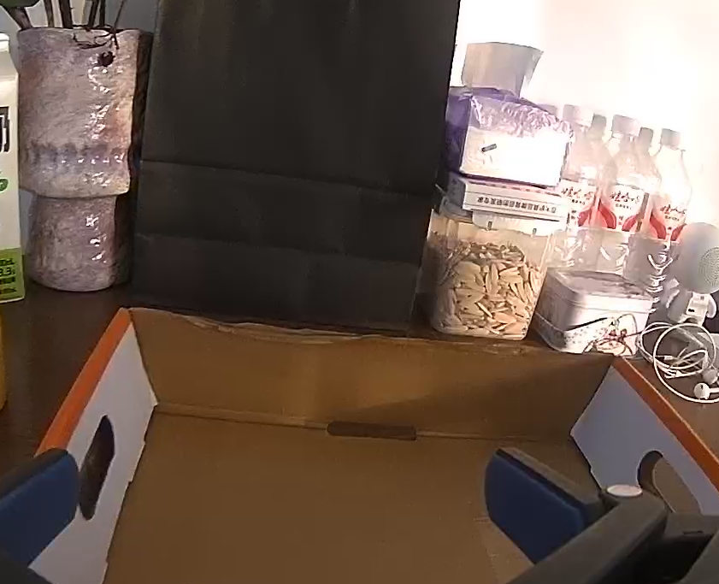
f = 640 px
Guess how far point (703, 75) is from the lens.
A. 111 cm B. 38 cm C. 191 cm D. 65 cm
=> D
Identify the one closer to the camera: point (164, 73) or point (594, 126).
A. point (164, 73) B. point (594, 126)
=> A
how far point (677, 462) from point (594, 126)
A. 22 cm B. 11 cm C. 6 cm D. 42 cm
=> D
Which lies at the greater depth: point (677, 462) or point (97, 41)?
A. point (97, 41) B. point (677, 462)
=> A
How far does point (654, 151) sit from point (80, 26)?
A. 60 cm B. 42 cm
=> A
